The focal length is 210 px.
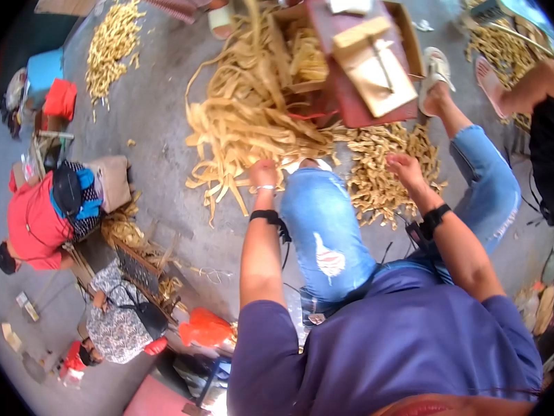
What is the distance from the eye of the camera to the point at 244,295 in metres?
0.345

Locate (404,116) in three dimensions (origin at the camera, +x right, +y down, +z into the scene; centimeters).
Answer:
(18.3, -13.1, 24.5)

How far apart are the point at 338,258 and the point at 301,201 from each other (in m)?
0.105

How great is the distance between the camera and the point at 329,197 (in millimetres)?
275

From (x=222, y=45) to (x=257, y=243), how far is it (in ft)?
2.361

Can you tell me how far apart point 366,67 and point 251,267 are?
0.370 meters

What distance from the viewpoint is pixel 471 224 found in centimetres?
27.4

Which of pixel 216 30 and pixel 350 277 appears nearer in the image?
pixel 350 277

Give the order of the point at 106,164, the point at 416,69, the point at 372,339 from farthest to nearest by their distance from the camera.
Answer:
the point at 106,164 → the point at 416,69 → the point at 372,339

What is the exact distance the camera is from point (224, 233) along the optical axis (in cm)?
100.2

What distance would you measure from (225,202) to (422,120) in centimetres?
87.1

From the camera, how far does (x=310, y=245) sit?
0.297 m

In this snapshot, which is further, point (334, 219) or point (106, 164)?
point (106, 164)

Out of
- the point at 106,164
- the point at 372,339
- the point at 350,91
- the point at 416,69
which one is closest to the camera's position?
the point at 372,339

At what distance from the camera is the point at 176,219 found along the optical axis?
1049mm

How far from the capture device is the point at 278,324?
0.835 feet

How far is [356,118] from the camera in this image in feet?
0.867

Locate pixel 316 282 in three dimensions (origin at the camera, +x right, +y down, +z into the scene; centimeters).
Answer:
(7.0, 13.3, 35.9)

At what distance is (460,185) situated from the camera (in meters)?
0.573

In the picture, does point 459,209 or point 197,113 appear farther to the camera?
point 197,113

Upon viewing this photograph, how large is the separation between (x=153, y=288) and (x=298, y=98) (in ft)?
3.469

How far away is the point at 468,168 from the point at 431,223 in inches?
6.93

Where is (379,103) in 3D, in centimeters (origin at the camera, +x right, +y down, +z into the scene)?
(13.9, -14.2, 23.9)
